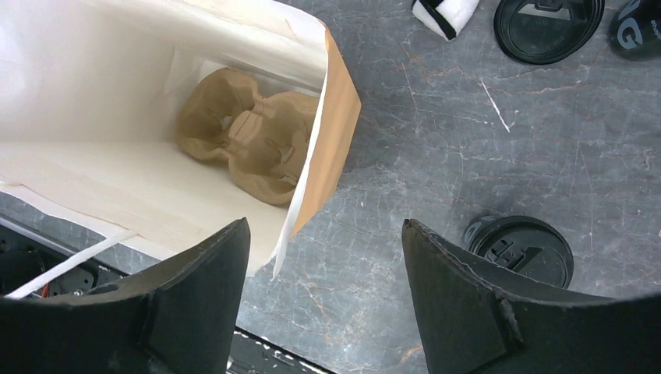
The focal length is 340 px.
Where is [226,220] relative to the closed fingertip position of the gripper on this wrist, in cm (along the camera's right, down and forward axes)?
(-6.9, 0.5, 8.1)

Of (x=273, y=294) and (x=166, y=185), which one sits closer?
(x=166, y=185)

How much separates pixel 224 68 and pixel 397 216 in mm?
257

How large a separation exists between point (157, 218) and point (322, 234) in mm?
253

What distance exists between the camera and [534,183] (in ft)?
1.261

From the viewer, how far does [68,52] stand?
243mm

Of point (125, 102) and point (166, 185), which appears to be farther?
point (125, 102)

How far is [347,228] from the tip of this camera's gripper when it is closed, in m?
0.275

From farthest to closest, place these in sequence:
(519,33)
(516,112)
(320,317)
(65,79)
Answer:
(320,317)
(516,112)
(519,33)
(65,79)

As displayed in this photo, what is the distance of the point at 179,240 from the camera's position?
0.179 meters

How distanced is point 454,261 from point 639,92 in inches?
16.41

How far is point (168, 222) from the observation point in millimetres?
196

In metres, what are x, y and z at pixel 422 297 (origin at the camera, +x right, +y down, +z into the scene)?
(0.033, 0.038, 0.118)

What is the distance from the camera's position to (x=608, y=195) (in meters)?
0.375

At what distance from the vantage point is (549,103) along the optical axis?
0.372m

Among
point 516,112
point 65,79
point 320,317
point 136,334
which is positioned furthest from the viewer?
point 320,317

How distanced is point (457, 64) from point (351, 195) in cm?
19.4

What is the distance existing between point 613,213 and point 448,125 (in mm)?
210

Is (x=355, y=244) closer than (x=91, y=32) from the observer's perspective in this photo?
No

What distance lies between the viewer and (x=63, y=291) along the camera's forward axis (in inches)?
18.95

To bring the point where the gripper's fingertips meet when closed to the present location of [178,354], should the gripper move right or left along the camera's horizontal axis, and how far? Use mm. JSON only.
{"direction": "left", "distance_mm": 34}

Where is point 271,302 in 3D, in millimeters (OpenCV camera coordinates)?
(-76, 153, 448)

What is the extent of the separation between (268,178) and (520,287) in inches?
10.68

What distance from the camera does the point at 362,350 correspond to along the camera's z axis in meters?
0.438

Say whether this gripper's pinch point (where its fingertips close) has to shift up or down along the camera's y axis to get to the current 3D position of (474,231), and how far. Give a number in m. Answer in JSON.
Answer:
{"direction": "down", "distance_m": 0.028}

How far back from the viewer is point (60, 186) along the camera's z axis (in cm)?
19.0

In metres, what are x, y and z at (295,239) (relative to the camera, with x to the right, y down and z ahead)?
(-0.042, 0.066, 0.433)
